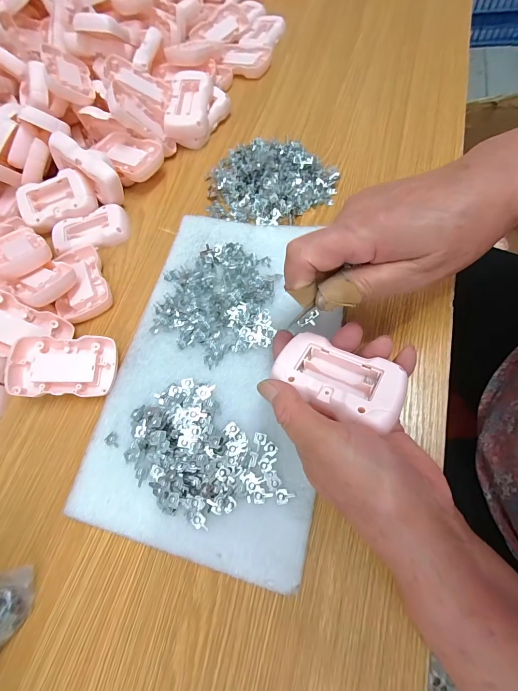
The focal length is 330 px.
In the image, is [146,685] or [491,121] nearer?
[146,685]

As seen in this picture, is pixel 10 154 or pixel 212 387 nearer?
pixel 212 387

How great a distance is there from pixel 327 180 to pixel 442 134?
0.144 metres

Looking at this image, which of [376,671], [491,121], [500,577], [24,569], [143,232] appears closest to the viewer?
[500,577]

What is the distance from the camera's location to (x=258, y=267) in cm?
32.1

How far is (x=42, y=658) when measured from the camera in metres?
0.229

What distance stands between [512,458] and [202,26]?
28.01 inches

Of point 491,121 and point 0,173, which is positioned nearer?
point 0,173

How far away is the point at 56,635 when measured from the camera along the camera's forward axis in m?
0.233

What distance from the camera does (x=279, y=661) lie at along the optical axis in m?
0.209

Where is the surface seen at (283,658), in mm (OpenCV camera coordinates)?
(16, 199, 209)

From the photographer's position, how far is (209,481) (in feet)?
0.800

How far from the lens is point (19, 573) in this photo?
0.241 m

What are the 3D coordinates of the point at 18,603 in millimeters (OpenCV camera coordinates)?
(-169, 181, 231)

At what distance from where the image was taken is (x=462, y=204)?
177 mm

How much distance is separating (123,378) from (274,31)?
57.6 centimetres

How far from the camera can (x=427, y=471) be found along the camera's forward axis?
0.633 ft

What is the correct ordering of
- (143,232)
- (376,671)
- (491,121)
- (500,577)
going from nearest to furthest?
(500,577)
(376,671)
(143,232)
(491,121)

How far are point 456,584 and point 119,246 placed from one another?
16.07 inches

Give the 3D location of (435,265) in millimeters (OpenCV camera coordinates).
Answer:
(101, -45, 187)

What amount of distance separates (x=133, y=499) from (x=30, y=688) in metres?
0.132

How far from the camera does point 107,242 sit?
1.221 feet

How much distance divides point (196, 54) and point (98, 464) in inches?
21.02
